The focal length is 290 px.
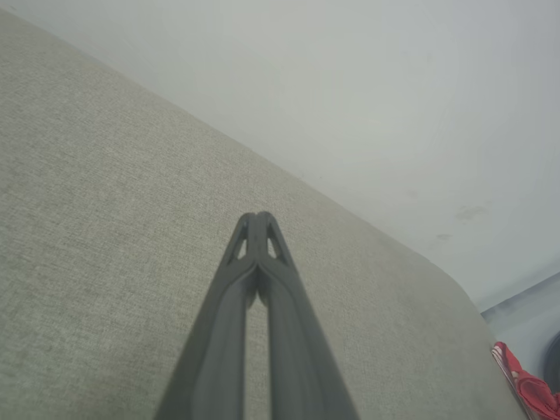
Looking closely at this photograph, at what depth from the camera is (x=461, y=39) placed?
532 millimetres

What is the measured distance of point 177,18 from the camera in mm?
472

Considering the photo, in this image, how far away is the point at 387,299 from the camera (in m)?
0.38

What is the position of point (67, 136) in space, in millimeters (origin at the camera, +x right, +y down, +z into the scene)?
(-176, -61, 226)

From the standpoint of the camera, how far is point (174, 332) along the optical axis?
0.599 feet

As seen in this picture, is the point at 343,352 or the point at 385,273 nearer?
the point at 343,352

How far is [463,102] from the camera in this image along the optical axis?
0.61 m

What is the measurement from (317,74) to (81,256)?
0.52 m

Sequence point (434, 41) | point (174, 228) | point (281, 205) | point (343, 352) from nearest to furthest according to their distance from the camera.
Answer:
point (174, 228)
point (343, 352)
point (281, 205)
point (434, 41)

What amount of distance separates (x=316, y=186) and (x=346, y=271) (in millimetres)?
380

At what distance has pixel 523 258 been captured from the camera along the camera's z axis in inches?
37.48

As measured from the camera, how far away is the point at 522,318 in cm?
101.6

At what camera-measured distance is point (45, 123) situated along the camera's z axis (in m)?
0.22

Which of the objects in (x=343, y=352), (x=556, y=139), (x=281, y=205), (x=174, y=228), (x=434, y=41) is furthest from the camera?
(x=556, y=139)

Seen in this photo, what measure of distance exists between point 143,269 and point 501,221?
38.49 inches

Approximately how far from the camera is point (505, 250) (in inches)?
36.33

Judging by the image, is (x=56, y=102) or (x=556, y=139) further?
(x=556, y=139)

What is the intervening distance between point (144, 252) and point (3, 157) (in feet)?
0.38

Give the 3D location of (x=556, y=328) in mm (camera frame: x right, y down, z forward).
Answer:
(901, 388, 931)

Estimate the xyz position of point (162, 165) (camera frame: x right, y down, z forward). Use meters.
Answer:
(-0.115, -0.044, 0.277)

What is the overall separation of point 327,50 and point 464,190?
51.8cm

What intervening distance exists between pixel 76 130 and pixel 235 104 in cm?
37.6

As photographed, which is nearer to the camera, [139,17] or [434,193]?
[139,17]
